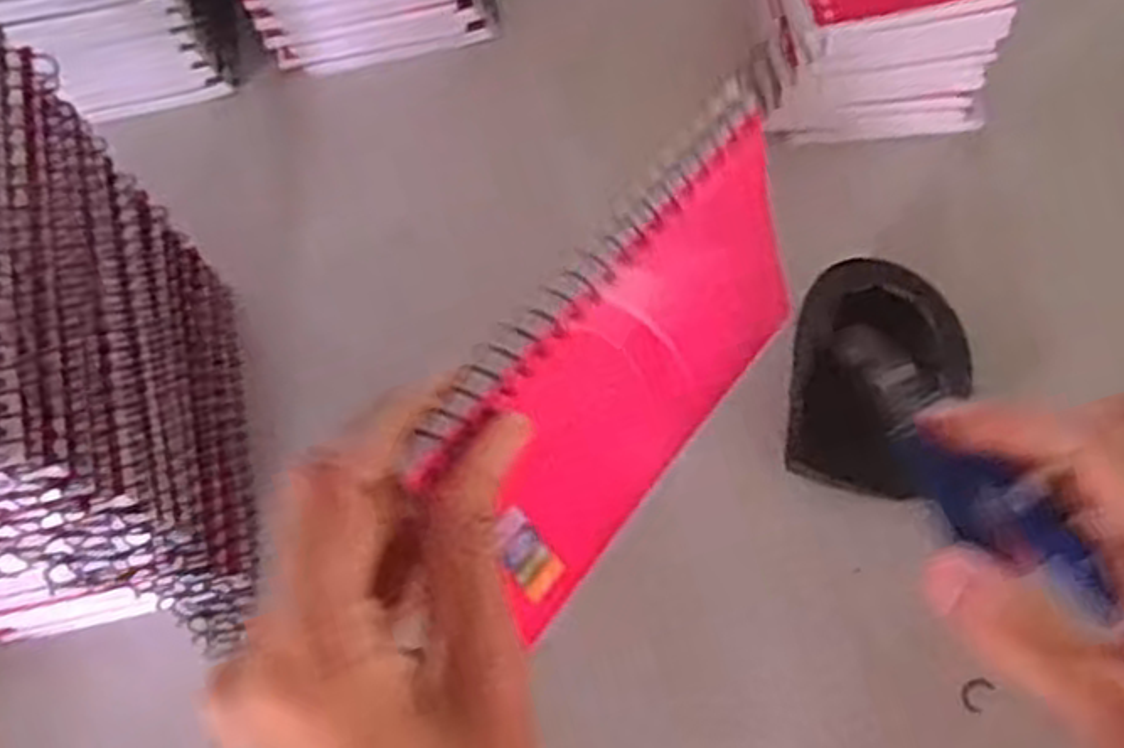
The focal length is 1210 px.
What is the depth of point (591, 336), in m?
0.309
